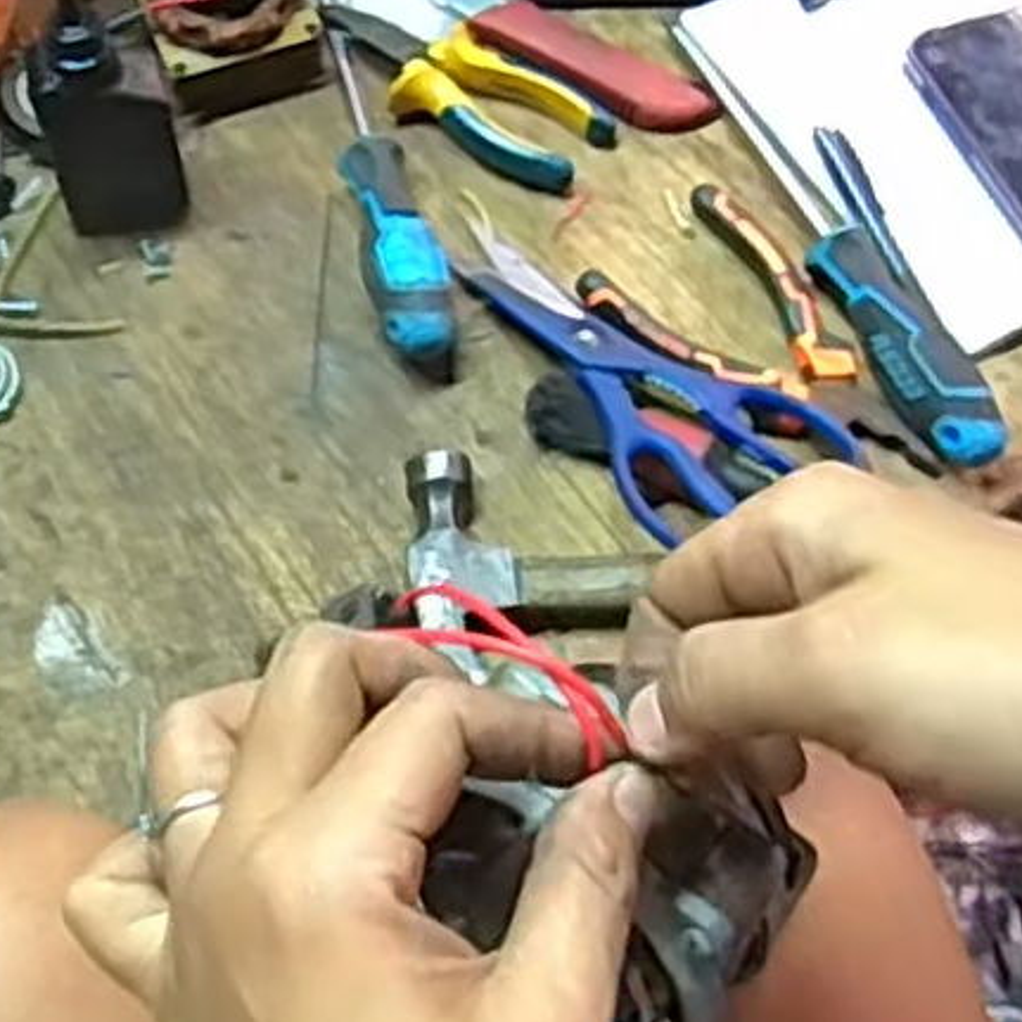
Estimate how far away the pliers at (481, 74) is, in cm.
71.8
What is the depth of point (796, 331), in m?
0.62
